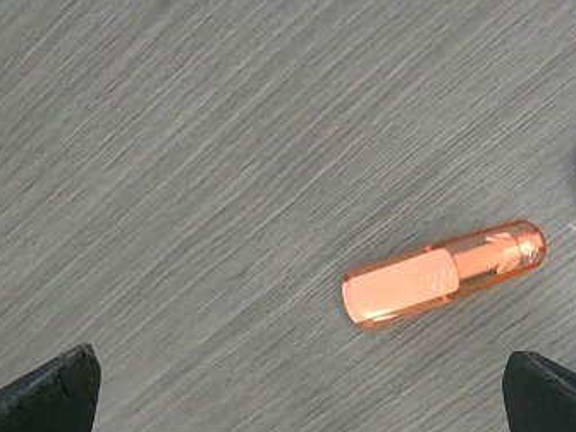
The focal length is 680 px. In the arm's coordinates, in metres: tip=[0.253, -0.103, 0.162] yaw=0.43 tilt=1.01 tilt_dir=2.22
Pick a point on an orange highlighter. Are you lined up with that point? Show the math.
Orange highlighter: pixel (403, 286)
Spot straight below the gripper: (422, 351)
Gap right in the image ≈ -0.004 m
Gap up in the image ≈ 0.026 m
Image right, in the arm's axes = (cos(yaw), sin(yaw)) = (cos(0.43), sin(0.43)) = (0.909, 0.417)
Image up, in the arm's axes = (-sin(yaw), cos(yaw)) = (-0.417, 0.909)
Move = gap right × image right + gap up × image up = -0.004 × (0.909, 0.417) + 0.026 × (-0.417, 0.909) = (-0.014, 0.022) m
Target = tip + move = (0.253, -0.103) + (-0.014, 0.022) = (0.239, -0.081) m
Distance to move = √((-0.014)² + 0.022²) = 0.026 m
Lined up (within 0.02 m)? 0.026 ≥ 0.02, so no
